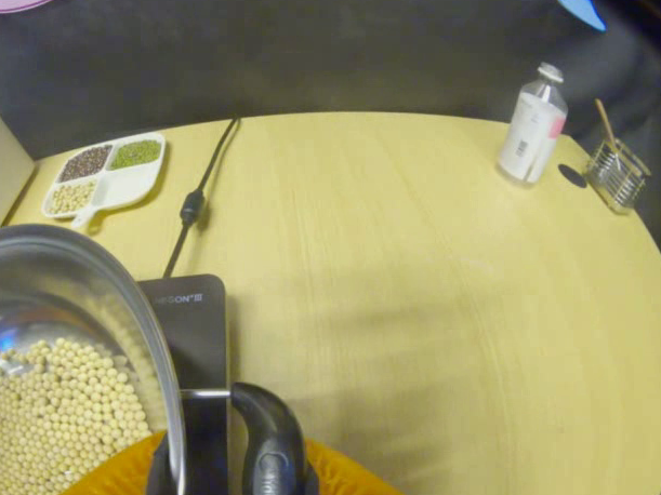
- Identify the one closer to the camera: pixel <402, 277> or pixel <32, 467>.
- Comparing pixel <402, 277> with pixel <32, 467>, the nearer to the camera is pixel <32, 467>.
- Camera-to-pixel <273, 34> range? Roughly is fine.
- From the viewpoint of this photo, pixel <273, 34> is 0.36 metres away.
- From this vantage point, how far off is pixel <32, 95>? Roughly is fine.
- Pixel <32, 95> sits 0.31 metres from the camera.
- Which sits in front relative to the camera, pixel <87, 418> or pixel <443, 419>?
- Of pixel <87, 418> and pixel <443, 419>, the camera is closer to pixel <87, 418>.
